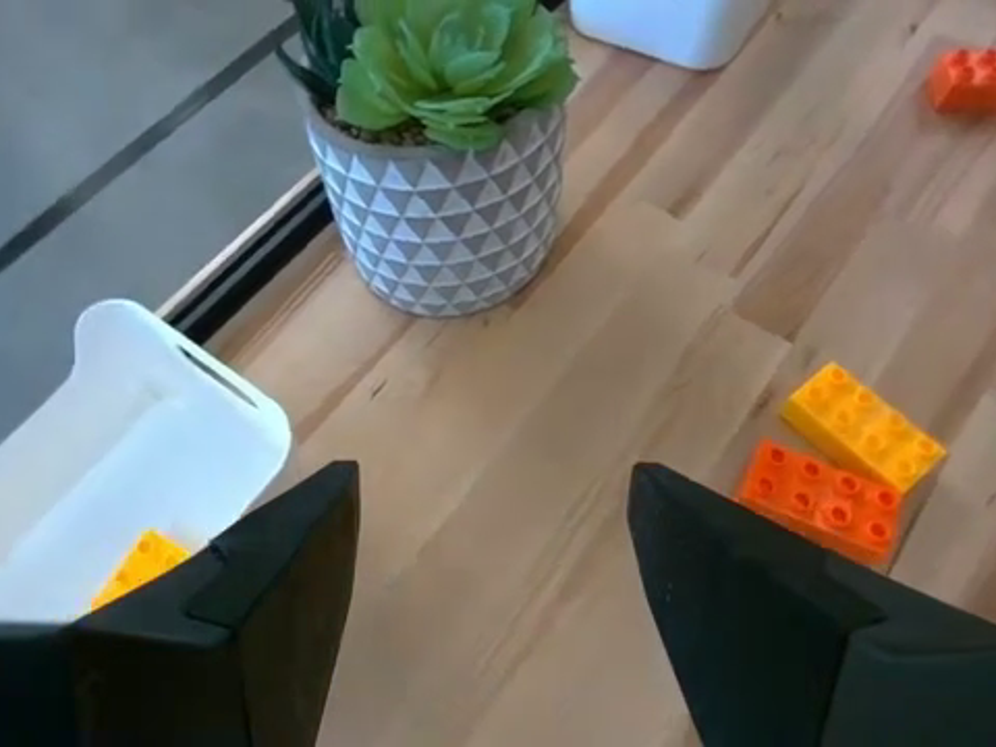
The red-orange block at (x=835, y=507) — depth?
That's 295 millimetres.
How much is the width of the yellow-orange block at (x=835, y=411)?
My estimate is 36 millimetres.
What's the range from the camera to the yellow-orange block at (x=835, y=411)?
The yellow-orange block at (x=835, y=411) sits about 318 millimetres away.
